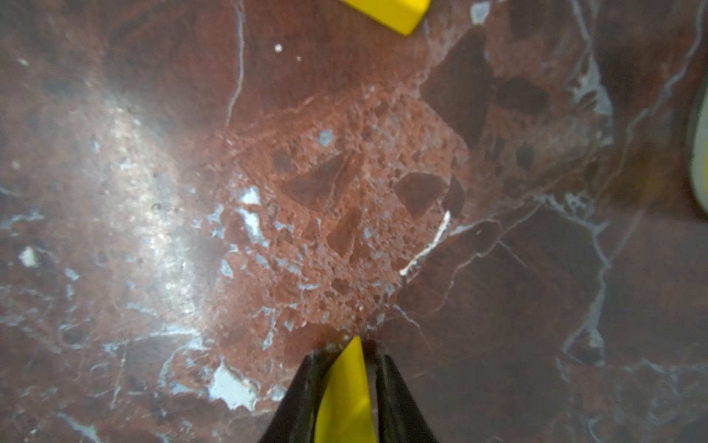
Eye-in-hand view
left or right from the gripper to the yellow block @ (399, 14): right
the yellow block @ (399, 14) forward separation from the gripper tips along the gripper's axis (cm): 2
